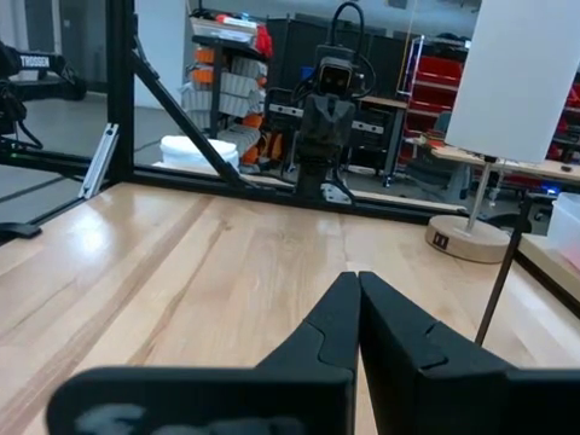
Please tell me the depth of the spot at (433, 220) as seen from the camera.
About 67.8 cm.

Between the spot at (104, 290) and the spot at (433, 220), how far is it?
Somewhere around 52.2 cm.

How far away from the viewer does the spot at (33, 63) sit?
It's 62.5 cm away.

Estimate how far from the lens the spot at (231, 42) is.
Close to 254.7 cm.

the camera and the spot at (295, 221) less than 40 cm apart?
nope

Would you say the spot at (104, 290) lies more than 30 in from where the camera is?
nope

